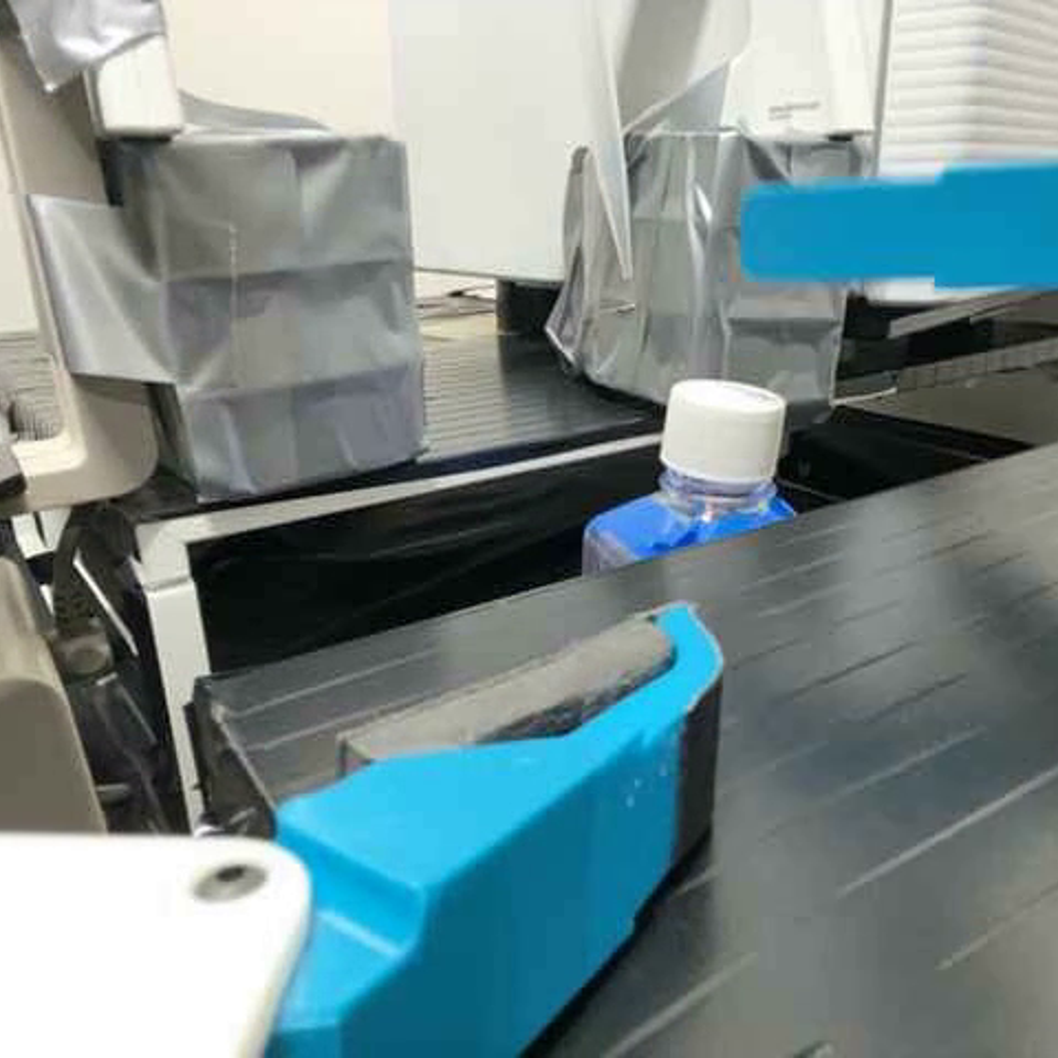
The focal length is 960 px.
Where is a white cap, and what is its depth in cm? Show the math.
Position in the image: (721, 439)
Endpoints: (667, 422), (782, 442)
Size in the image = sqrt((782 - 667)**2 + (442 - 422)**2) = 117 px
True size ~ 3.9 cm
Distance = focal length * true size / size in the image = 960 * 3.9 / 117 = 32.0 cm
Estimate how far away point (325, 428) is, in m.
0.336
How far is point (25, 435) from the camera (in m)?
0.503
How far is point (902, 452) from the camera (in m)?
0.665
